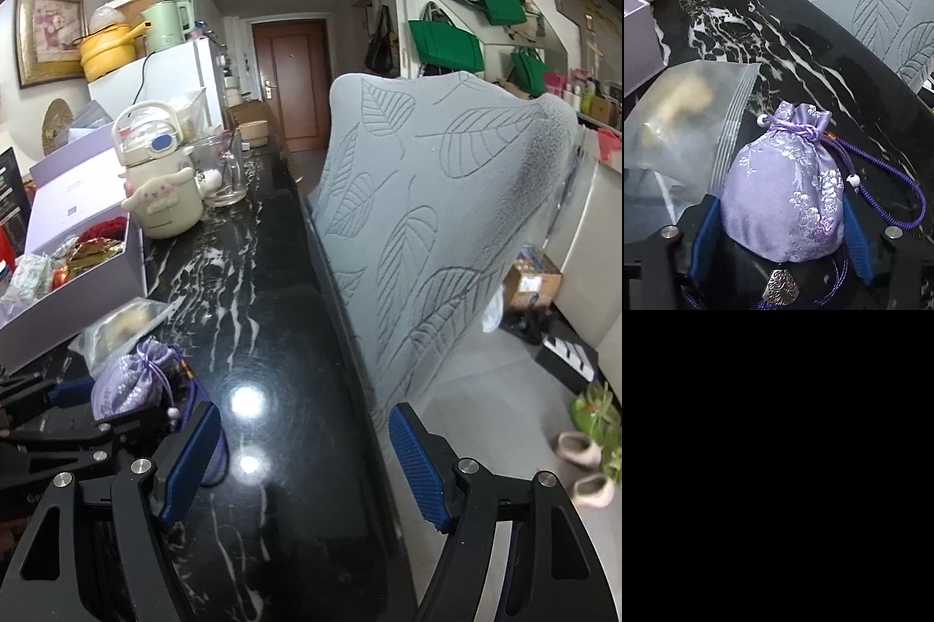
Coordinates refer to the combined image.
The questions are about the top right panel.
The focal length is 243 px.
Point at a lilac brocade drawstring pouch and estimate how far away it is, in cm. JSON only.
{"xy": [786, 191], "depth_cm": 9.6}
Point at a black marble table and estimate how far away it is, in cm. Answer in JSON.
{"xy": [780, 44], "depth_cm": 20.6}
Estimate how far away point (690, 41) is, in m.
0.198
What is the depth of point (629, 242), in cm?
10.0
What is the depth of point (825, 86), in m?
0.181
